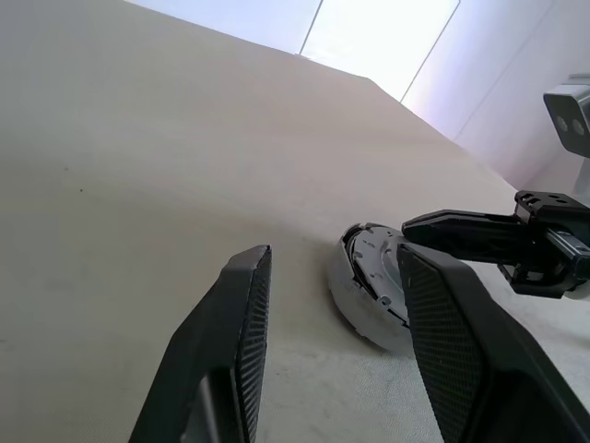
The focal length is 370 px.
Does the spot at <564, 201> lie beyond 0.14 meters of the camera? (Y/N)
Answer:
Y.
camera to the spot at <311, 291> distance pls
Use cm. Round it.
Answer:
22 centimeters.
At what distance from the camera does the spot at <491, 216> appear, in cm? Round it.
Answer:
23 centimeters.
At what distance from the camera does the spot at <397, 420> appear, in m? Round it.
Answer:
0.17 meters.
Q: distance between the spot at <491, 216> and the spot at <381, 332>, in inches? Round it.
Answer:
4 inches.
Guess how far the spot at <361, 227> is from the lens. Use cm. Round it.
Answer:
24 centimeters.
